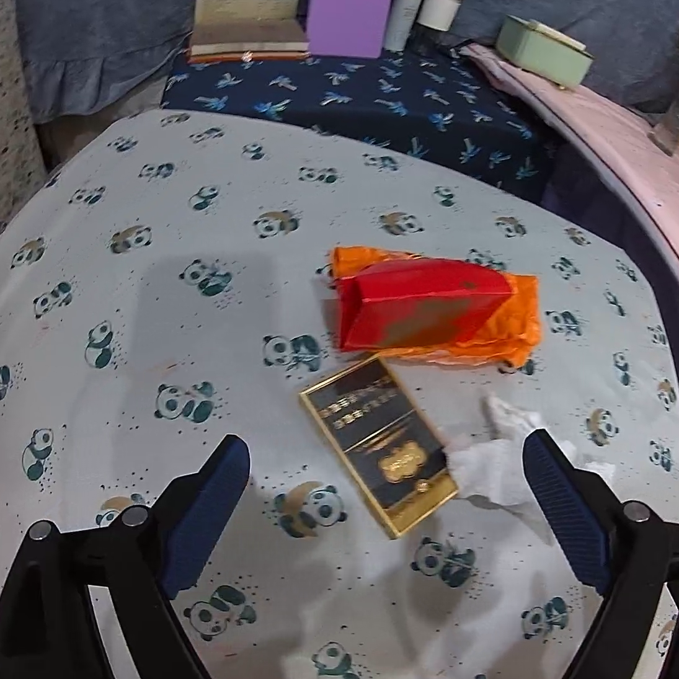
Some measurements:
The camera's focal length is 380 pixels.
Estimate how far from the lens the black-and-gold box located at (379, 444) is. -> 19.5 centimeters
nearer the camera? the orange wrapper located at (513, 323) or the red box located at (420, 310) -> the red box
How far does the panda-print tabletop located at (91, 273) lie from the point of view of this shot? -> 21.4 centimeters
